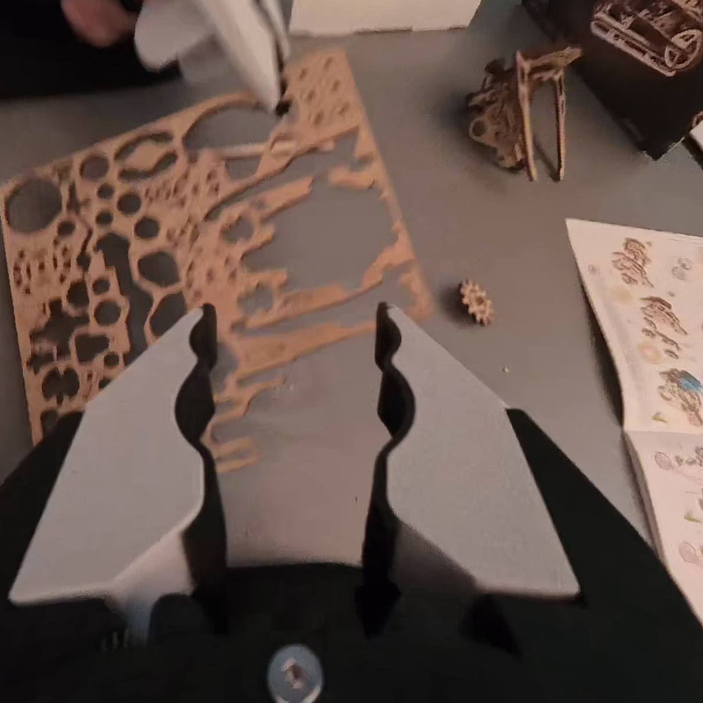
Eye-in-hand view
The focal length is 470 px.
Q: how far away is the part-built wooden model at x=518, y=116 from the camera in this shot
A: Roughly 31.6 centimeters.
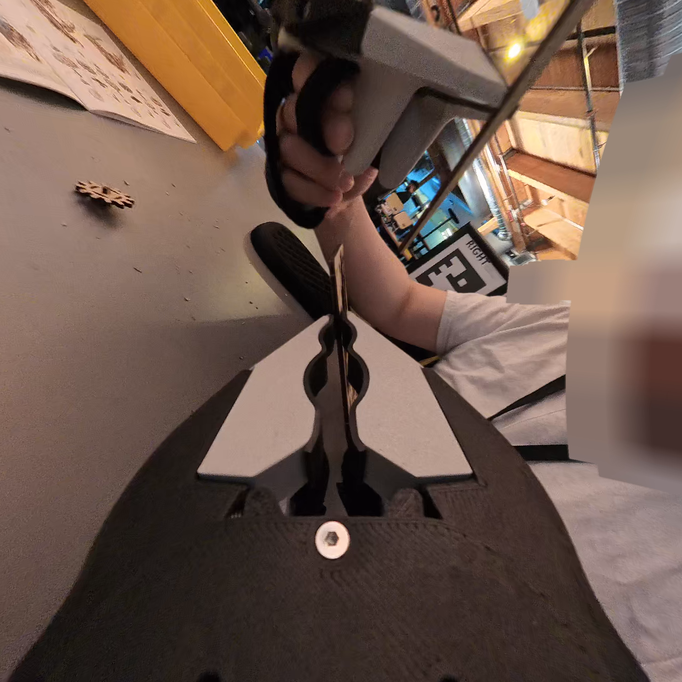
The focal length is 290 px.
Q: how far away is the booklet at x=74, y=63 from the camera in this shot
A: Roughly 24.0 centimeters.
